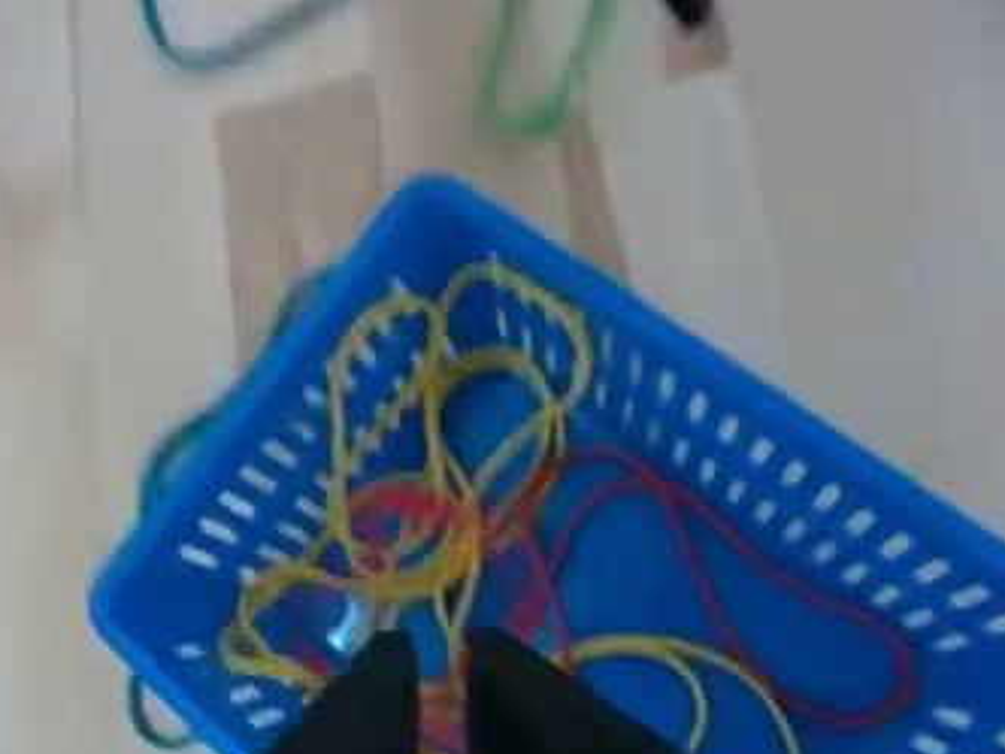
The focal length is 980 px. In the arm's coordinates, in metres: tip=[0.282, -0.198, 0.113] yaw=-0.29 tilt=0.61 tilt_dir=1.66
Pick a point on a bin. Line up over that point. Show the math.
Bin: at (958, 631)
Where the gripper would land: (537, 695)
Gap right in the picture ≈ 0.080 m
Gap up in the picture ≈ 0.010 m
Picture right, in the arm's axes = (cos(yaw), sin(yaw)) = (cos(-0.29), sin(-0.29)) = (0.958, -0.286)
Picture up, in the arm's axes = (-sin(yaw), cos(yaw)) = (0.286, 0.958)
Move = gap right * picture right + gap up * picture up = 0.080 * (0.958, -0.286) + 0.010 * (0.286, 0.958) = (0.080, -0.013) m
Goal = tip + move = (0.282, -0.198) + (0.080, -0.013) = (0.362, -0.211) m
Distance to move = sqrt(0.080^2 + (-0.013)^2) = 0.081 m
Lined up before moving (within 0.02 m)? 0.081 >= 0.02, so no
